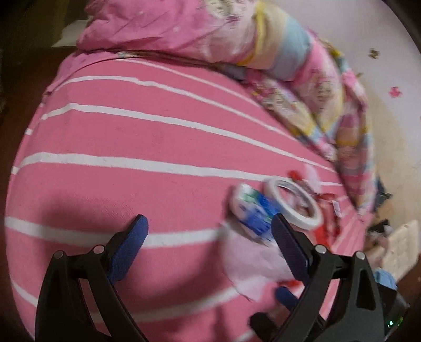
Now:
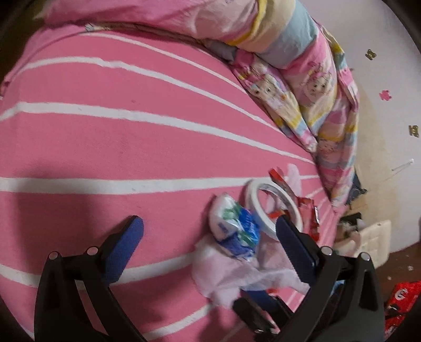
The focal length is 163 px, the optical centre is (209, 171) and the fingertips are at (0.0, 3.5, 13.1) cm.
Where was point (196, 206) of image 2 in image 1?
[222, 190]
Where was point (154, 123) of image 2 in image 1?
[184, 126]
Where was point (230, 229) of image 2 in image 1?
[252, 209]
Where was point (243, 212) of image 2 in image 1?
[263, 198]
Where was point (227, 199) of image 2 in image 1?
[248, 186]
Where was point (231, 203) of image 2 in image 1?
[251, 189]
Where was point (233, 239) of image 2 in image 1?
[256, 218]
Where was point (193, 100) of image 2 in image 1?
[214, 112]
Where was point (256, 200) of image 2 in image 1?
[277, 194]
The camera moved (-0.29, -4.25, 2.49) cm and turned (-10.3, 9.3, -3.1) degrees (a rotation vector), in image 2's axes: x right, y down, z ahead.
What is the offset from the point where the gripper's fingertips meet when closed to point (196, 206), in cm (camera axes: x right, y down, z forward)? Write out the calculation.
In image 1: (222, 190)
Lens distortion: small
Corrected for the turn = (222, 190) rotated by (10.3, -9.3, 3.1) degrees = (195, 161)
Shift in y = 161 - 206 = -45 px
Pixels from centre = 161 - 171 = -10 px
Depth = (focal length × move down - pixels from centre × move ahead) / shift = (163 × (-4.25) - (-10) × 2.49) / (-45) = (-692.75 - (-24.9)) / (-45) = -667.85 / (-45) = 14.8 cm
Right of the camera = (x - centre x) × depth / focal length = (196 - 209) × 14.8 / 163 = -1.2 cm
Down from the camera = (y - centre y) × depth / focal length = (206 - 171) × 14.8 / 163 = 3.2 cm
Offset = (right, down, depth) - fingertips = (-1.2, 3.2, 14.8) - (0.0, 3.5, 13.1) = (-1.2, -0.3, 1.7) cm
Between the fingers? no
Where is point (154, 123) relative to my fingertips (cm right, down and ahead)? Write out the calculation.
In image 1: (184, 126)
Lens distortion: small
Corrected for the turn = (184, 126) rotated by (10.3, -9.3, 3.1) degrees = (157, 88)
Shift in y = 88 - 123 = -35 px
Pixels from centre = 88 - 171 = -83 px
Depth = (focal length × move down - pixels from centre × move ahead) / shift = (163 × (-4.25) - (-83) × 2.49) / (-35) = (-692.75 - (-206.67)) / (-35) = -486.08 / (-35) = 13.9 cm
Right of the camera ≈ -5.0 cm
Down from the camera ≈ -4.4 cm
Offset = (right, down, depth) - fingertips = (-5.0, -4.4, 13.9) - (0.0, 3.5, 13.1) = (-5.0, -7.9, 0.8) cm
Between the fingers? no
